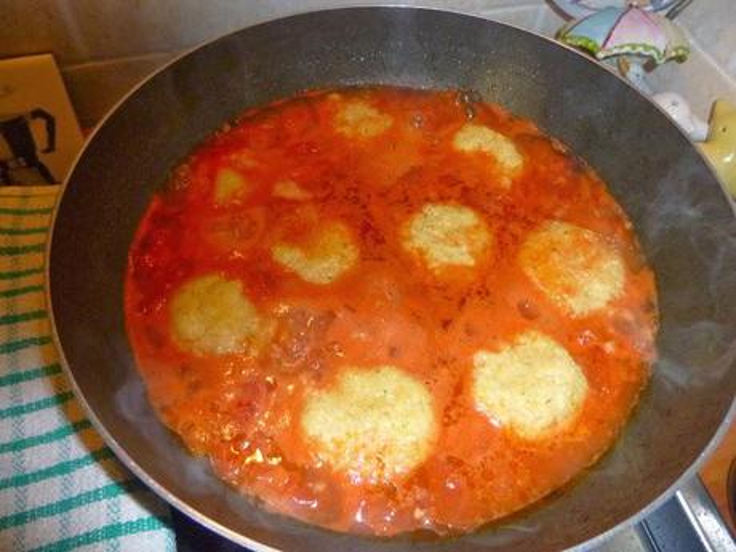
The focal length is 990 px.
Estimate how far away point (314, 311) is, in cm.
45.5
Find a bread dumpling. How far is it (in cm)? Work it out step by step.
Location: (372, 423)
Endpoints: (301, 421), (436, 423)
Apparent span = sqrt((436 - 301)^2 + (423 - 421)^2) = 135 px
Real span: about 5.8 cm
Depth = focal length * real span / apparent span = 990 * 5.8 / 135 = 42.5 cm
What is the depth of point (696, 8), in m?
0.548
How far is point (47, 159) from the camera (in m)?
0.537
